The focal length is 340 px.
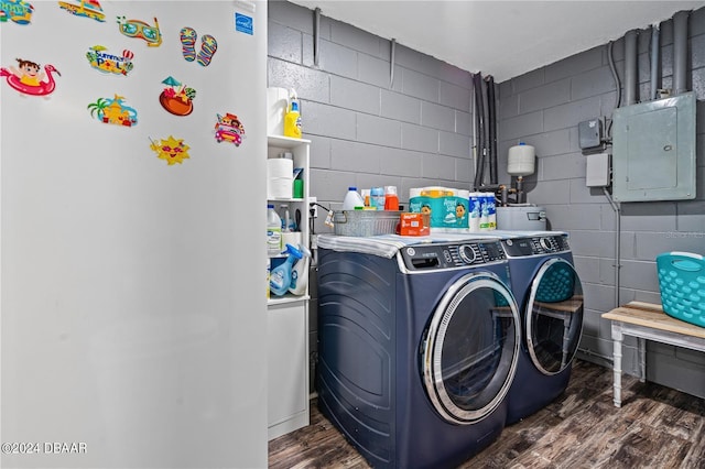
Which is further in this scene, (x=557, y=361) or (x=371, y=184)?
(x=371, y=184)

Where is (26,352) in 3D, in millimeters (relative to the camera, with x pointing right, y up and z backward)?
(-687, -250, -716)

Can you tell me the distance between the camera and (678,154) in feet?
7.09

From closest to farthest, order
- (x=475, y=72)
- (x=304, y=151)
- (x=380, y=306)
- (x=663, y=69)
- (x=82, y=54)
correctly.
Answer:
(x=82, y=54), (x=380, y=306), (x=304, y=151), (x=663, y=69), (x=475, y=72)

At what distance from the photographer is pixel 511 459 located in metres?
1.63

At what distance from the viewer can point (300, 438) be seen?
182 cm

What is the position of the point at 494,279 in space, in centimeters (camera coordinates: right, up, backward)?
(67, -21, -161)

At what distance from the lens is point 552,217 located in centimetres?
289

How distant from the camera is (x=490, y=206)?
2.44 m

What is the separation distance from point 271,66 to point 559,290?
7.18 ft

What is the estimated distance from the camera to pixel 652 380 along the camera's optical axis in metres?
2.36

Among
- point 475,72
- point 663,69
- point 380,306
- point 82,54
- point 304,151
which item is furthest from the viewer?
point 475,72

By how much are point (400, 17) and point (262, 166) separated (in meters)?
1.85

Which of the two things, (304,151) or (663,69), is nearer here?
(304,151)

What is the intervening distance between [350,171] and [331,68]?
2.25ft

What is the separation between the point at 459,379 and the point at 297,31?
2.17 m

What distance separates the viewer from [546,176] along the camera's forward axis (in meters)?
2.92

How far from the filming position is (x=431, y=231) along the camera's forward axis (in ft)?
7.16

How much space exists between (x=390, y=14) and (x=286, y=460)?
2656 mm

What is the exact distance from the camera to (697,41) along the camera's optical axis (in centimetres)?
215

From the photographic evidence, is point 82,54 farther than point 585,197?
No

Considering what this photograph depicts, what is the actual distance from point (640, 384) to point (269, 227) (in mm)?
2703

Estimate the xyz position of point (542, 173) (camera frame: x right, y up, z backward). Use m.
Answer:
(1.65, 0.53, -2.95)
